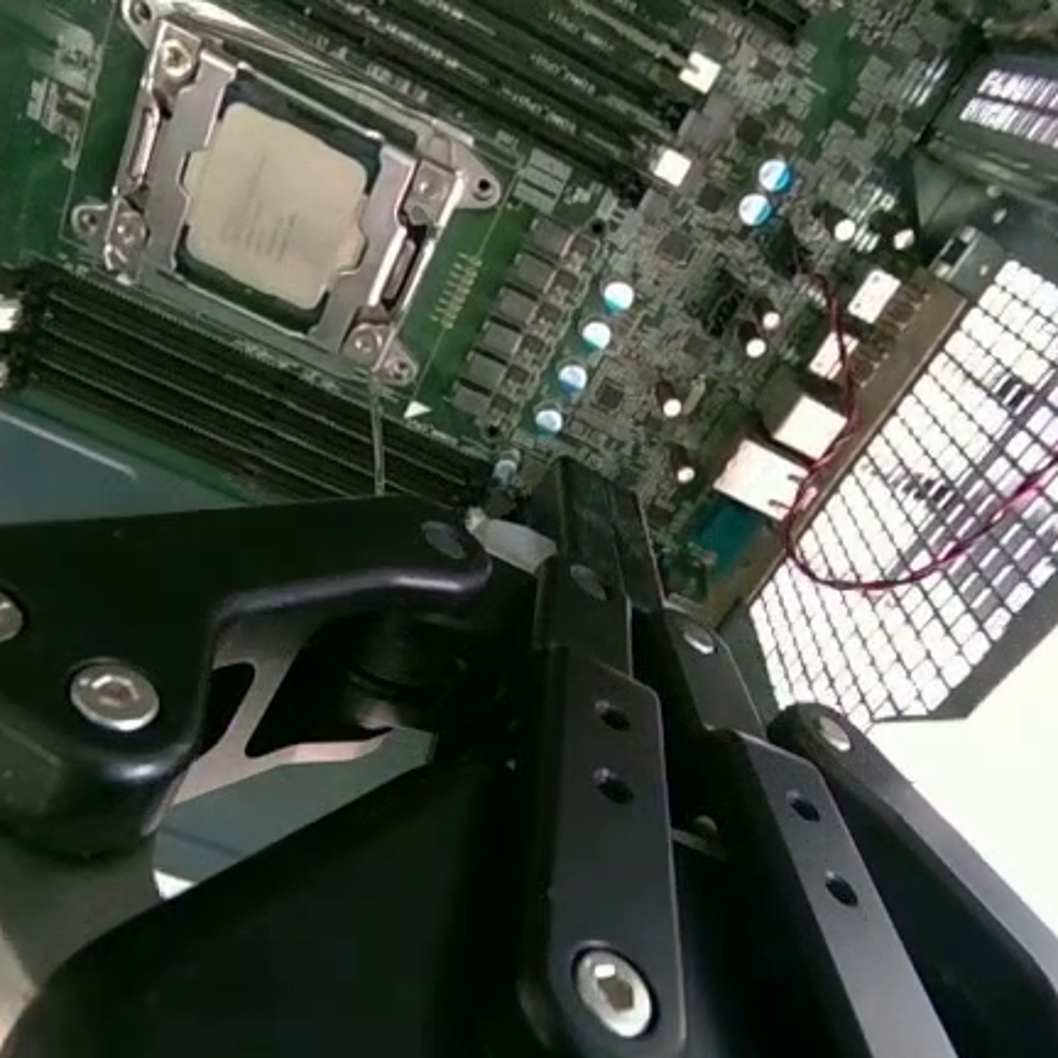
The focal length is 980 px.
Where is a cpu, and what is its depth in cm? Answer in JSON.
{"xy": [275, 202], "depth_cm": 25.3}
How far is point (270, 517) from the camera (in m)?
0.102
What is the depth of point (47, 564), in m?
0.081
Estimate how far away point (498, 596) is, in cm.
11.8
